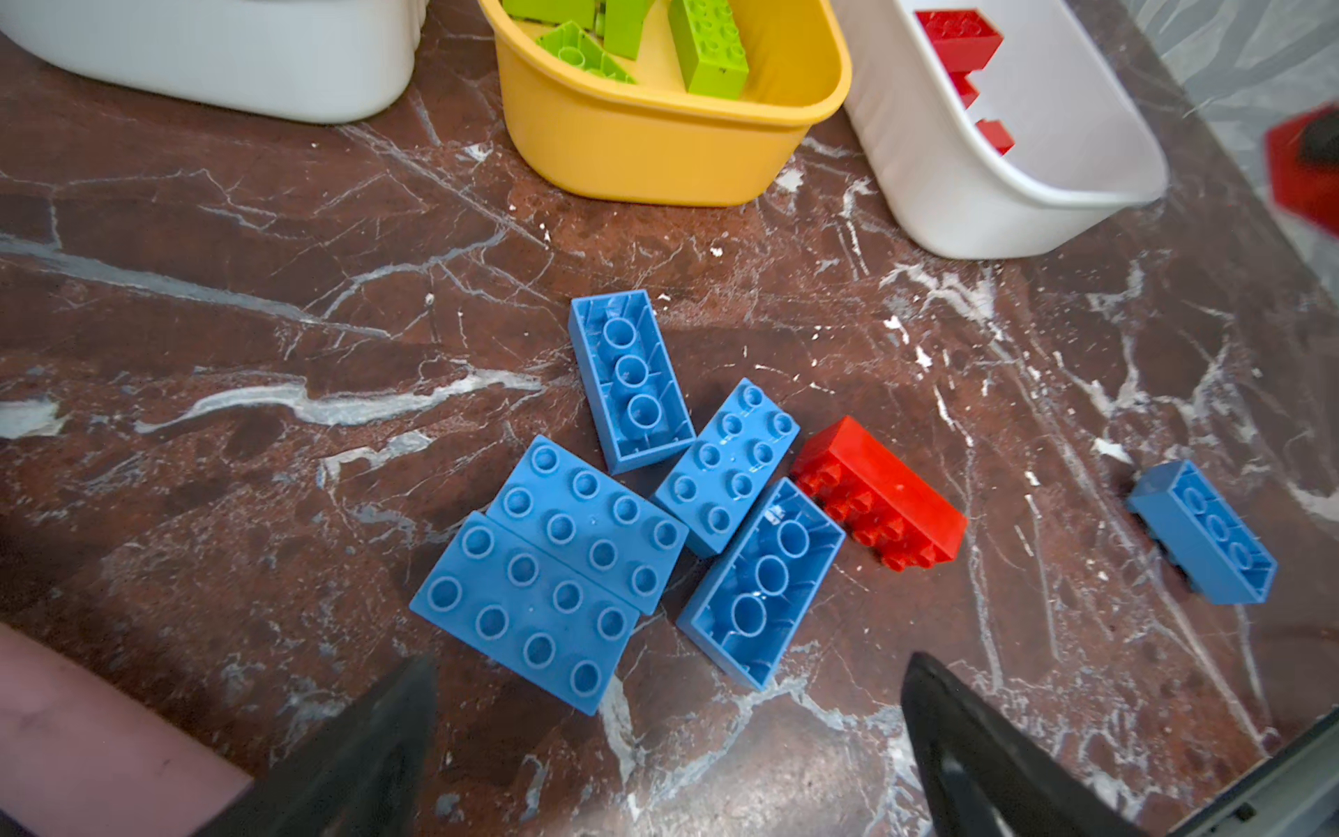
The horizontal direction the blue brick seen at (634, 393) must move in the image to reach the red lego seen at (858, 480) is right.
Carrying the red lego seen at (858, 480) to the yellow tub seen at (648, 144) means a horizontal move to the left in the frame.
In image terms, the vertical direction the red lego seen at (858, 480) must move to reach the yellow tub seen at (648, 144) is up.
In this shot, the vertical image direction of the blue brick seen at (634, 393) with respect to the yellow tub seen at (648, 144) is down.
